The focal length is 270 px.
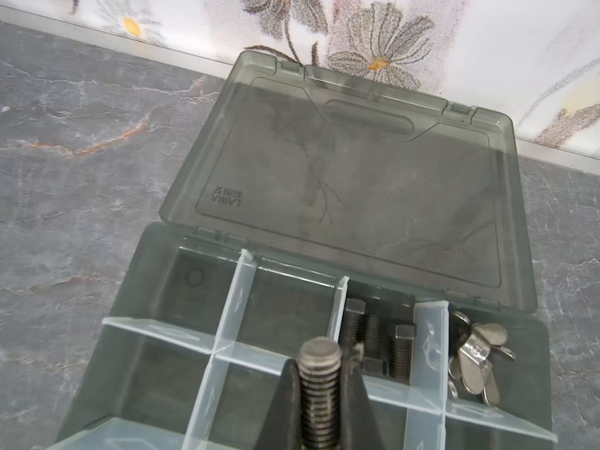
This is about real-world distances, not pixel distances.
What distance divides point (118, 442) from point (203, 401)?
0.203ft

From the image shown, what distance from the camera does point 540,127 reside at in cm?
29.0

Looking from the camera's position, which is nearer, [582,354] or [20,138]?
[582,354]

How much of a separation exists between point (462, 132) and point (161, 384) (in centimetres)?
35.5

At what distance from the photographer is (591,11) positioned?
7.58 inches

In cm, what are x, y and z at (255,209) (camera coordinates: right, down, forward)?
(-3.9, -1.4, 25.6)

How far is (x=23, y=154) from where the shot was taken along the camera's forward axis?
0.907 feet

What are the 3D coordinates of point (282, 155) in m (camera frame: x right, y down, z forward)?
(-0.017, -0.066, 0.276)

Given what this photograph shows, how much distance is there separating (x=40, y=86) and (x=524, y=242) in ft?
1.614

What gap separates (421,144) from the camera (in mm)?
280

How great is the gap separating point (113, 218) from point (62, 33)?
23.2 centimetres

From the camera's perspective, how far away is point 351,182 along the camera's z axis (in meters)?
0.267

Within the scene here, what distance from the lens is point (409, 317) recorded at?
21.8cm

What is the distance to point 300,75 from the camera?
0.983ft

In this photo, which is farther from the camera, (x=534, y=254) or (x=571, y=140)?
(x=571, y=140)

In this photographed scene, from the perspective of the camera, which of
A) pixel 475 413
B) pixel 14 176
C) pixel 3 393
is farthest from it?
pixel 14 176

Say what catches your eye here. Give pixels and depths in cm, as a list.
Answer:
- small characters (233, 191): 26.2 cm
- silver screw (320, 405): 7.2 cm
- smoky lid (361, 167): 27.2 cm
- black screws (374, 339): 20.7 cm

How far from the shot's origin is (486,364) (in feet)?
0.645
